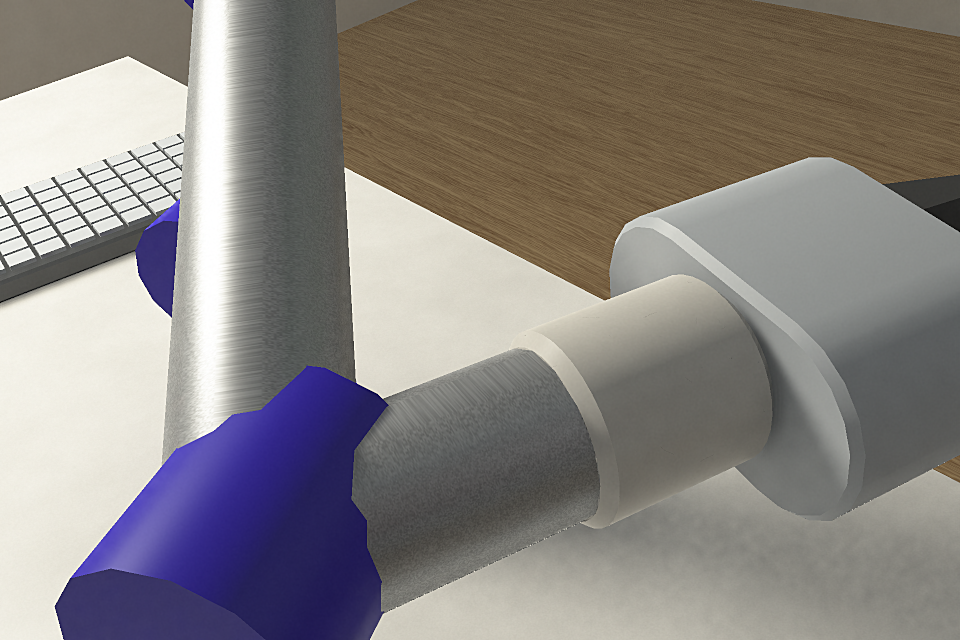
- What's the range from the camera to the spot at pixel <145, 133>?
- approximately 85 centimeters
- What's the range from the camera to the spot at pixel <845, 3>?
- approximately 327 centimeters
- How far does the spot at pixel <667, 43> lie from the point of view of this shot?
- approximately 328 centimeters
